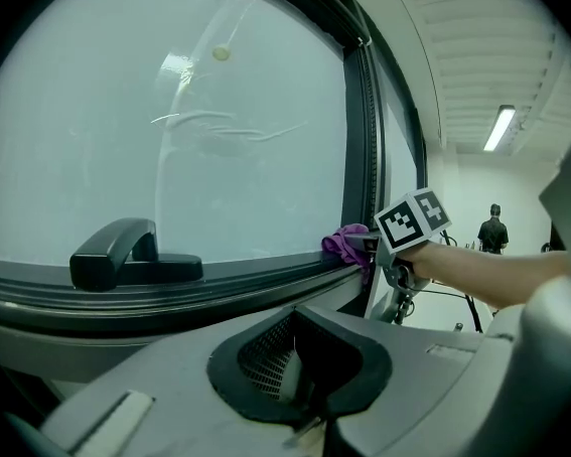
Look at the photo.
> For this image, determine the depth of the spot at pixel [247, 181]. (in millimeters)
217 mm.
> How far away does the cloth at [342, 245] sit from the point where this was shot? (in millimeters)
322 mm.
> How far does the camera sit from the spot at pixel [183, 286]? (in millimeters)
127 mm.
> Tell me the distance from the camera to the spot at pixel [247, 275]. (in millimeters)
182 mm.
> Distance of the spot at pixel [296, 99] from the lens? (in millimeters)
247 mm.
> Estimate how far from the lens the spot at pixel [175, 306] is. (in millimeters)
108 mm.
